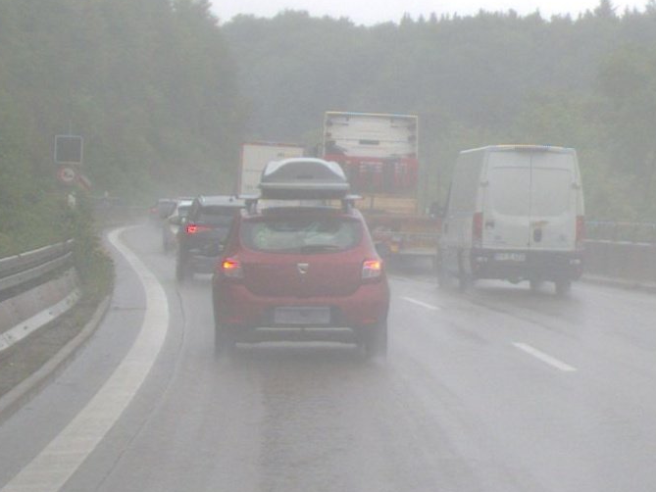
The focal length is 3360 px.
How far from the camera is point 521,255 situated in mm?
56905

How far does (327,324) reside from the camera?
1257 inches

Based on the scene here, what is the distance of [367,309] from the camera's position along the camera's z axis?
3161 cm

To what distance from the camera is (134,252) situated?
2112 inches

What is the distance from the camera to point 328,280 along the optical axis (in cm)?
3193

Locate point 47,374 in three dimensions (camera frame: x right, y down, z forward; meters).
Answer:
(-2.26, 1.04, 27.17)

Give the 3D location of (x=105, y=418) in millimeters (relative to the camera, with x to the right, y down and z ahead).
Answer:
(-1572, 1217, 23827)

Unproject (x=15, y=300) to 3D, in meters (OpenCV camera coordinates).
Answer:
(-2.92, 0.50, 31.53)

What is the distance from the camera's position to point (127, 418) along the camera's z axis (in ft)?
78.2

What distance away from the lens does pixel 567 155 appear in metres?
56.9

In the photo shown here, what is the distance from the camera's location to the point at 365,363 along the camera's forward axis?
104 ft

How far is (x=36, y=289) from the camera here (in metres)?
35.9
